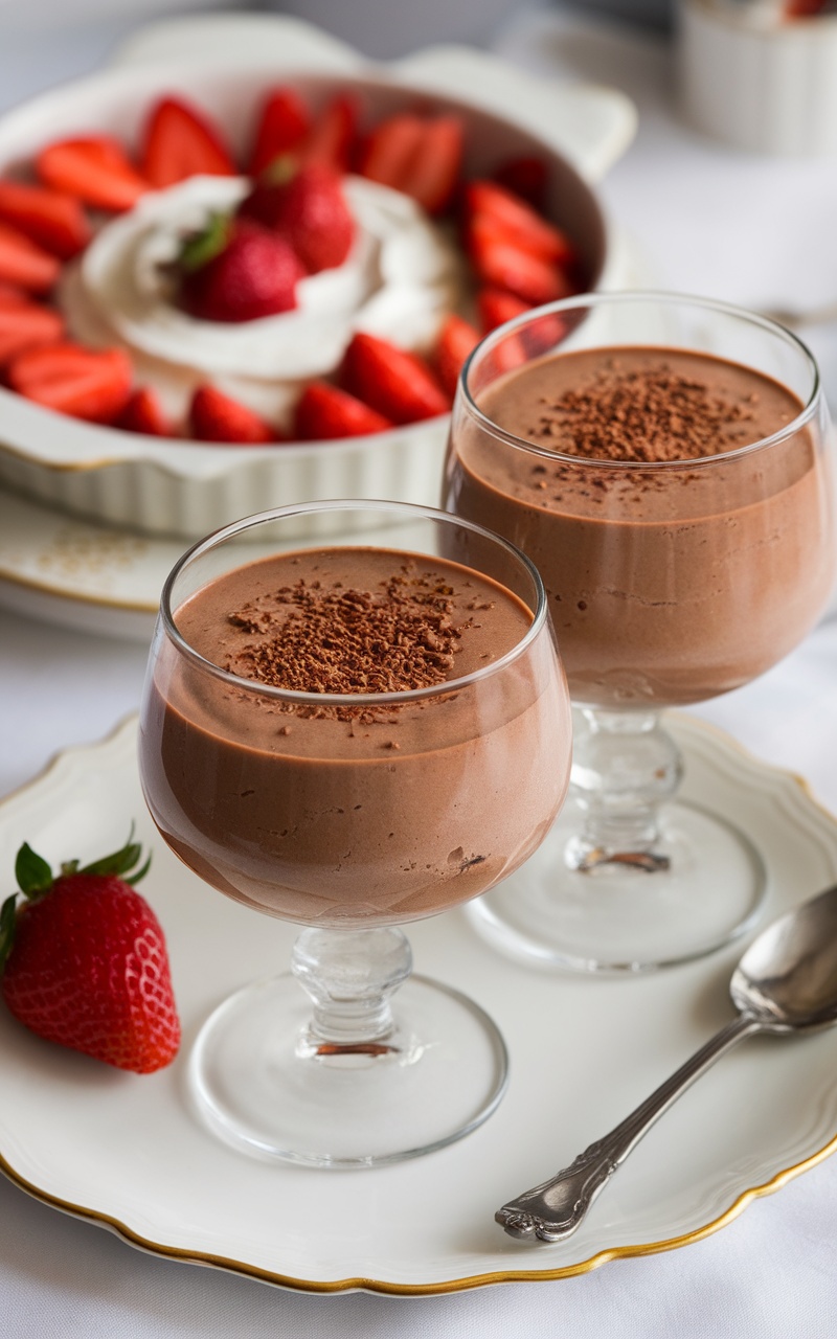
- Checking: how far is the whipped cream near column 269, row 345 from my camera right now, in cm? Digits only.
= 68
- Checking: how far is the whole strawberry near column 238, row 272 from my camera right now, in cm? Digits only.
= 69
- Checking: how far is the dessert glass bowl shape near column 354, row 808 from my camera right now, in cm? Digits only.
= 44
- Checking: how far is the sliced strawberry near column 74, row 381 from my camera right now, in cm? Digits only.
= 66
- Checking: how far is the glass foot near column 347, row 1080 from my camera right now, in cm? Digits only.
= 50
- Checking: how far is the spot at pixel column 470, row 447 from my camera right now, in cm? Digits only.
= 50
